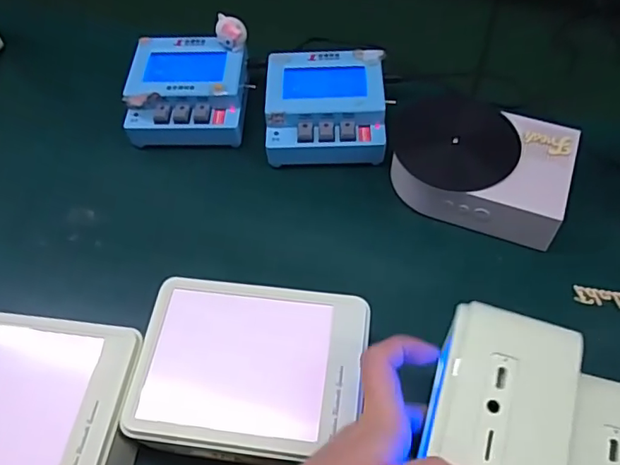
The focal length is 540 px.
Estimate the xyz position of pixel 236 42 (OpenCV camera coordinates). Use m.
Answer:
(-0.066, -0.170, 0.481)

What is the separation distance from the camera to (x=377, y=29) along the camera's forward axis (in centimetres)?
65.3

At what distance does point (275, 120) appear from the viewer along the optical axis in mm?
452

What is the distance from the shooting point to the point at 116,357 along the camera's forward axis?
33.2 cm

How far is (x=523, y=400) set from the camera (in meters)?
0.224

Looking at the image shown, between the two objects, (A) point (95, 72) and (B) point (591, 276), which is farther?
(A) point (95, 72)

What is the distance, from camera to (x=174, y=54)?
19.49 inches

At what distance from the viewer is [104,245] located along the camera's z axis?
0.441 m

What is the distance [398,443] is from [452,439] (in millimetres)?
31

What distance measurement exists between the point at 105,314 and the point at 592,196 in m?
0.396

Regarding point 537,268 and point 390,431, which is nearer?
point 390,431

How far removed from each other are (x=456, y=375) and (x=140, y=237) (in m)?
0.299

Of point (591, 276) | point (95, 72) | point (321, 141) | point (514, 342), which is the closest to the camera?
point (514, 342)

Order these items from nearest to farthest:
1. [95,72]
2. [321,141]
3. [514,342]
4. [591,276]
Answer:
1. [514,342]
2. [591,276]
3. [321,141]
4. [95,72]

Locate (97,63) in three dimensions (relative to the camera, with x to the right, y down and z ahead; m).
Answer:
(-0.241, -0.191, 0.608)

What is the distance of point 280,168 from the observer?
1.555 ft

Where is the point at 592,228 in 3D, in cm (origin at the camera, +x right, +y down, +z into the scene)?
(22.2, -0.3, 42.2)

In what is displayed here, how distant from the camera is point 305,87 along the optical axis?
18.22 inches

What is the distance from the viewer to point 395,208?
451 millimetres

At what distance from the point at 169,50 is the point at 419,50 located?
27.8 cm

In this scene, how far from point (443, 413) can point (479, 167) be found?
0.234 m

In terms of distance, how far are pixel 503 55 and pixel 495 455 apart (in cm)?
44.2
